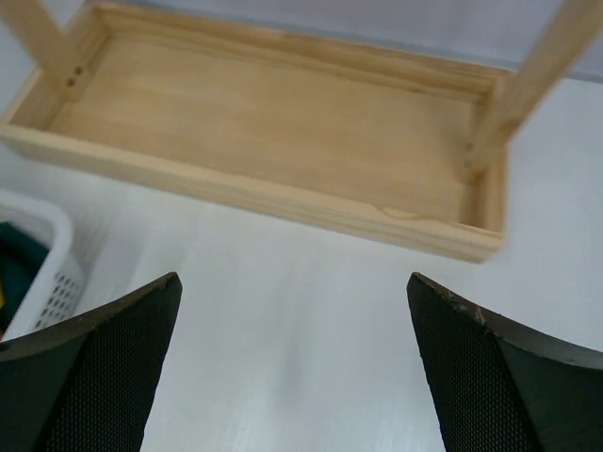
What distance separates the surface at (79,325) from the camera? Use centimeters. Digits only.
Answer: 9.2
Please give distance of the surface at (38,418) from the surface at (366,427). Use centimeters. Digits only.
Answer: 32.2
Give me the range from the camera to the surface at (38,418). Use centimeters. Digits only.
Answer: 7.0
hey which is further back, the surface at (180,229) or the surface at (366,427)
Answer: surface at (180,229)
